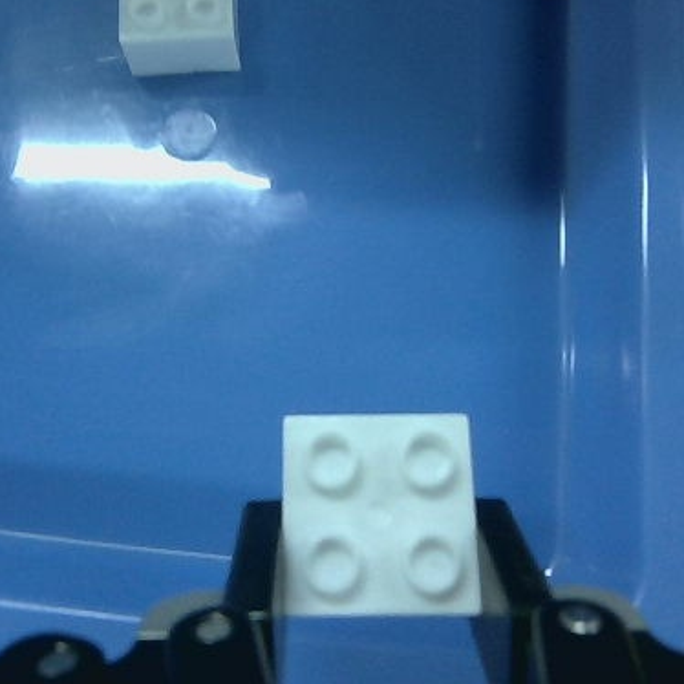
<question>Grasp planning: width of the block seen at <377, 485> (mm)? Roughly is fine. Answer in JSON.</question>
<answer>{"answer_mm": 31}</answer>
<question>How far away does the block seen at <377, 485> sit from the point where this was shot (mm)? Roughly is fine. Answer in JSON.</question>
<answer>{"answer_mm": 143}</answer>
